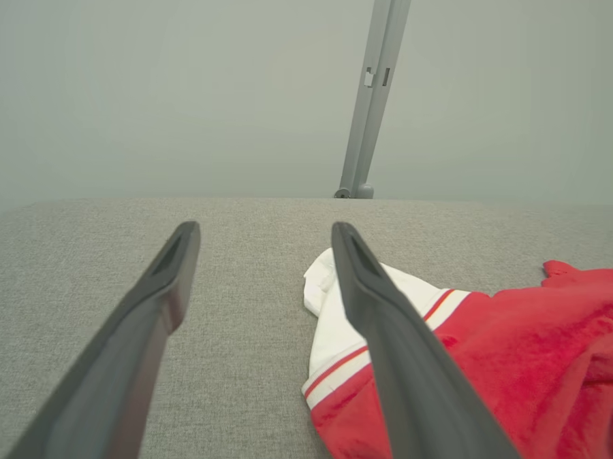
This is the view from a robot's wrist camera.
<question>Estimate depth: pixel x=228, y=143.</question>
<answer>672 mm.</answer>
<question>farther from camera: pixel x=113, y=113 or pixel x=438, y=349?</question>
<answer>Pixel x=113, y=113.</answer>
<question>Looking at this photo, what's the depth of pixel x=65, y=193?</question>
<answer>656 mm.</answer>
<question>When you look at this picture and think about how far things are from the camera, which would you say is nearer, pixel x=94, y=315 or pixel x=389, y=347?</question>
<answer>Pixel x=389, y=347.</answer>
